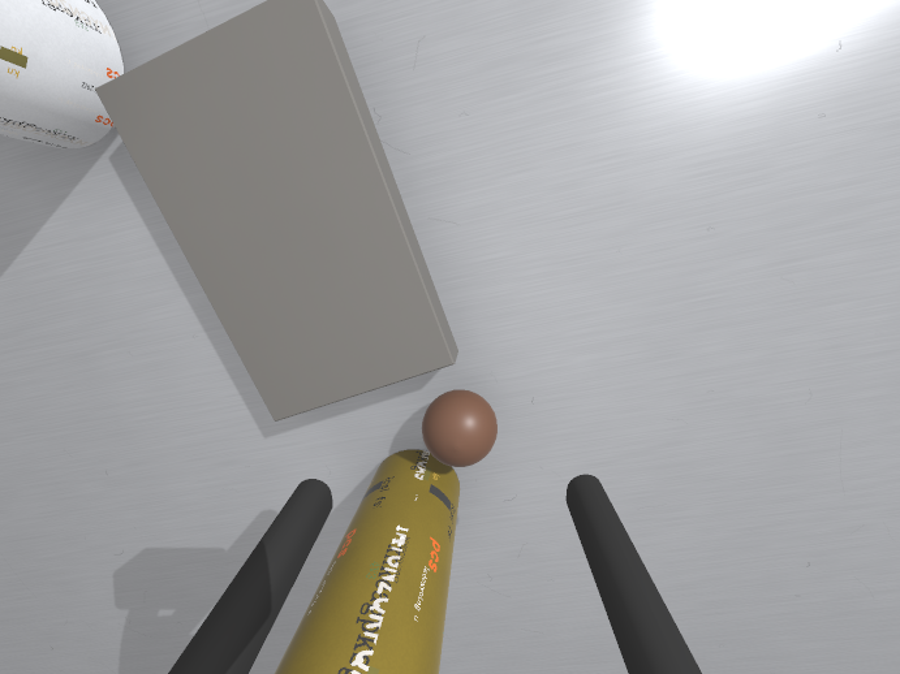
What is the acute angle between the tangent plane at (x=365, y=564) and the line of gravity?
0°

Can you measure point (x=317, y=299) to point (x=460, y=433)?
9 cm

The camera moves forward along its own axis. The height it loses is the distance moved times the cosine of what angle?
15°

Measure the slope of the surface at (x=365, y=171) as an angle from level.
0°

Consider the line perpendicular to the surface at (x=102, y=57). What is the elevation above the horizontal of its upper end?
0°

